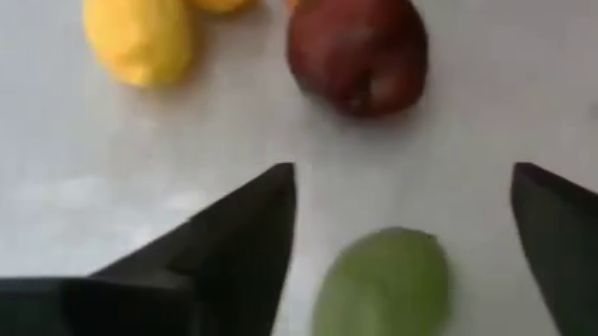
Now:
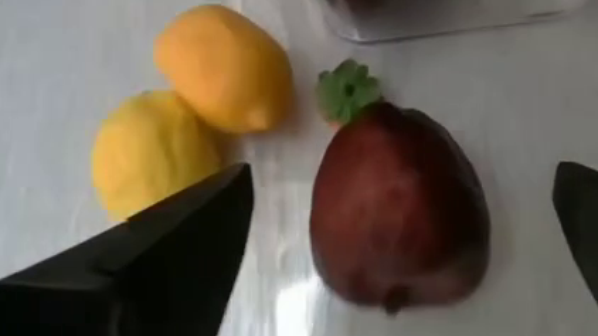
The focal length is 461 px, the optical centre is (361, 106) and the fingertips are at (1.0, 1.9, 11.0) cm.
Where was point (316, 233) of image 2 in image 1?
[295, 36]
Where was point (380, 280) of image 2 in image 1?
[350, 59]
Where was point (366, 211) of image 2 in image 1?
[338, 9]
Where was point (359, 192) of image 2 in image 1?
[333, 1]
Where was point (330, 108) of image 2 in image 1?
out of view
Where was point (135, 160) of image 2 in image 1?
[133, 3]
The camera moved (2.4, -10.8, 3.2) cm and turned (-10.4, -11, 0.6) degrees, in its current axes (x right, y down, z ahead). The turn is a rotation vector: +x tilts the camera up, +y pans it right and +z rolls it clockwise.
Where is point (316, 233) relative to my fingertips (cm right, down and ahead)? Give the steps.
Same point in image 1: (295, 36)
Lens distortion: small
Without the rotation = (295, 36) rotated by (10.4, 11, -0.6) degrees = (382, -52)
Parallax in y = -52 - 233 = -285 px
Pixels from centre = -52 - 106 = -158 px
Depth = (focal length · move down - pixels from centre · move ahead) / parallax = (461 · (-10.8) - (-158) · 3.2) / (-285) = (-4978.8 - (-505.6)) / (-285) = -4473.2 / (-285) = 15.7 cm
Right of the camera = (x - centre x) · depth / focal length = (316 - 361) · 15.7 / 461 = -1.5 cm
Down from the camera = (y - centre y) · depth / focal length = (233 - 106) · 15.7 / 461 = 4.3 cm
From the fingertips = (right, down, depth) - fingertips = (-1.5, 4.3, 15.7) - (1.0, 1.9, 11.0) = (-2.5, 2.4, 4.7) cm
Between the fingers? no
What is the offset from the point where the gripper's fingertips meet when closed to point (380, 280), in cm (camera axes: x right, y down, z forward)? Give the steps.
Same point in image 1: (350, 59)
Lens distortion: small
Without the rotation = (350, 59) rotated by (10.4, 11, -0.6) degrees = (440, -30)
Parallax in y = -30 - 280 = -310 px
Pixels from centre = -30 - 106 = -136 px
Depth = (focal length · move down - pixels from centre · move ahead) / parallax = (461 · (-10.8) - (-136) · 3.2) / (-310) = (-4978.8 - (-435.2)) / (-310) = -4543.6 / (-310) = 14.7 cm
Right of the camera = (x - centre x) · depth / focal length = (380 - 361) · 14.7 / 461 = 0.6 cm
Down from the camera = (y - centre y) · depth / focal length = (280 - 106) · 14.7 / 461 = 5.5 cm
From the fingertips = (right, down, depth) - fingertips = (0.6, 5.5, 14.7) - (1.0, 1.9, 11.0) = (-0.4, 3.6, 3.7) cm
Between the fingers? no
